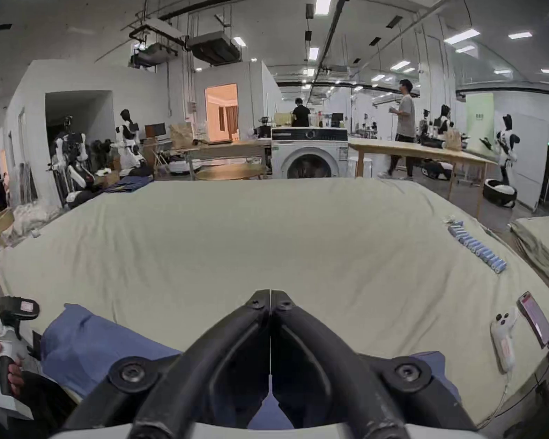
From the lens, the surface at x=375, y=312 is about 29.8 centimeters away.
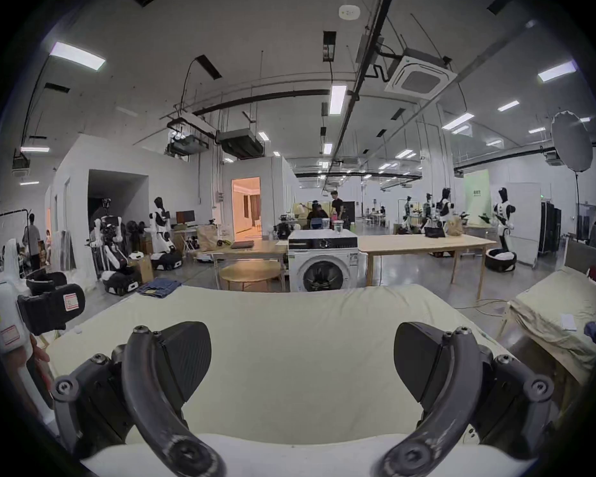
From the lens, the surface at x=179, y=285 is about 115.5 centimeters away.
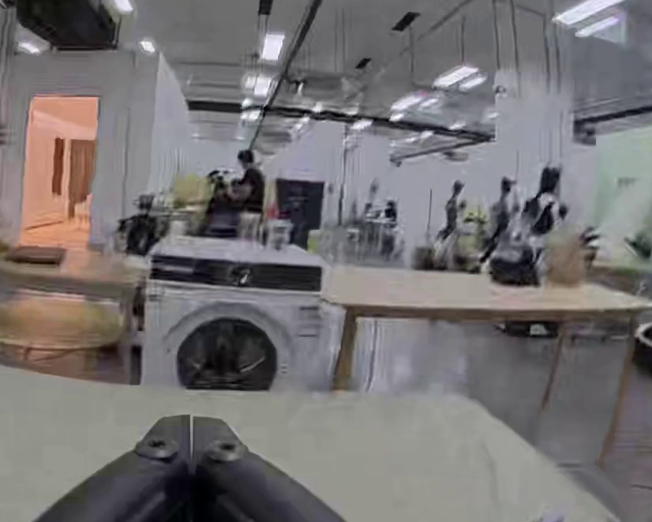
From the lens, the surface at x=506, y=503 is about 71.6 centimeters away.
